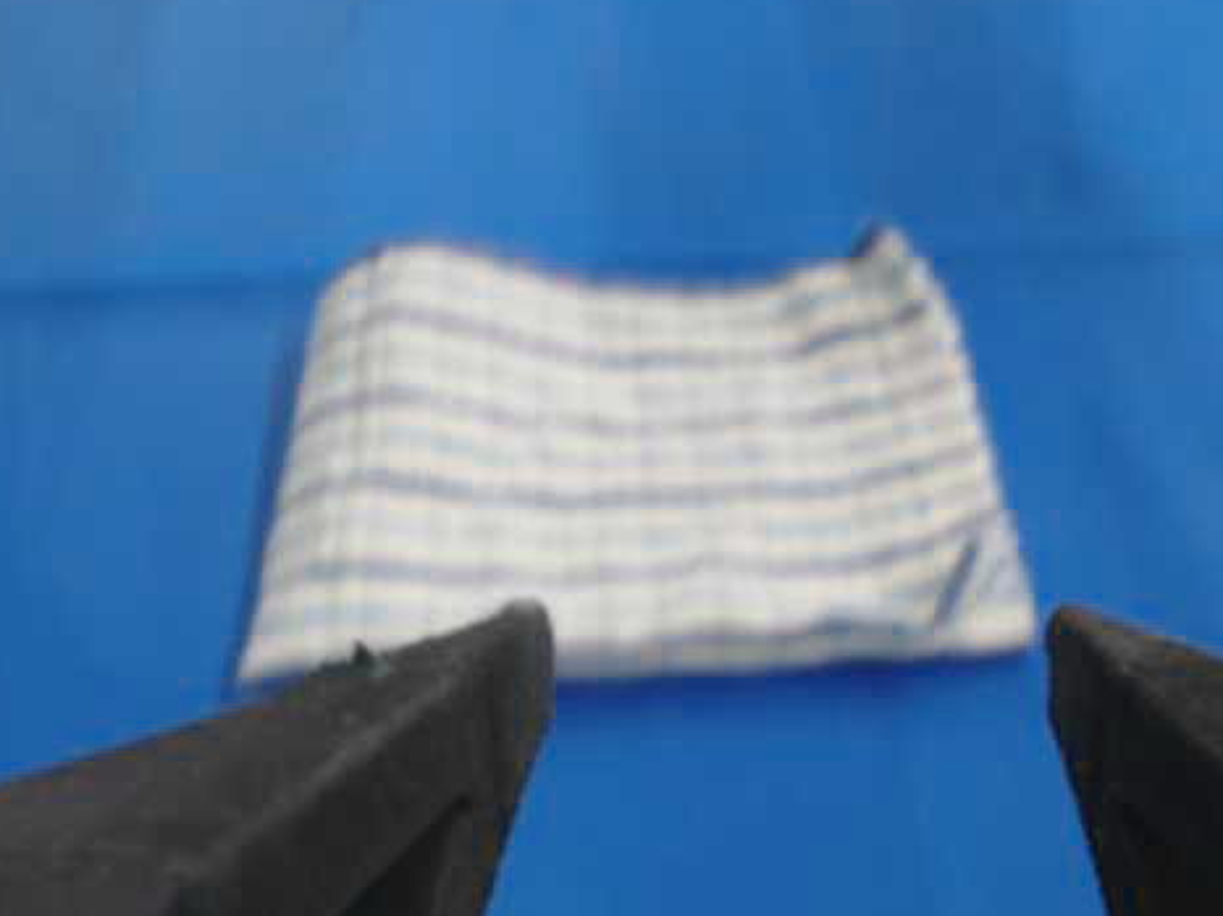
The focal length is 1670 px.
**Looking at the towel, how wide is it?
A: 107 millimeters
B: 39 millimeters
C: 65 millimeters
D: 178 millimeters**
D

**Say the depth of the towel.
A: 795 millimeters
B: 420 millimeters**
B

